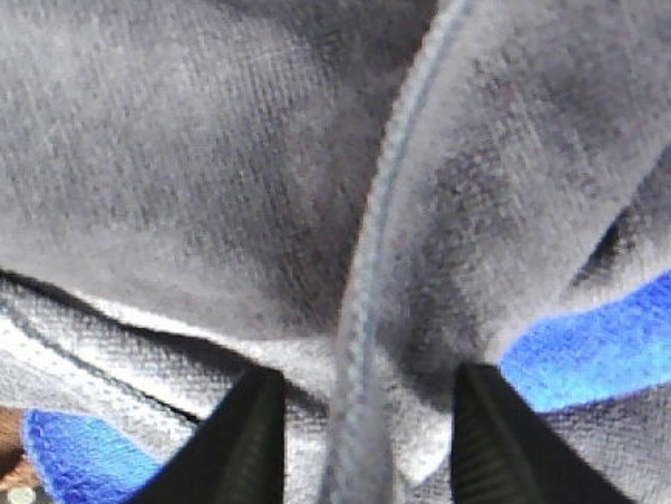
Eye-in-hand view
### Looking at this photo, what's the depth of point x=194, y=22?
4.7 inches

### Is the distance from the camera to point x=490, y=331 smaller than the distance from the camera to point x=108, y=439?
yes

### What depth would a depth sensor at the camera report for point x=616, y=382?
5.9 inches

### Can you tell me whether point x=480, y=262 or point x=88, y=455 is closer to the camera?
point x=480, y=262

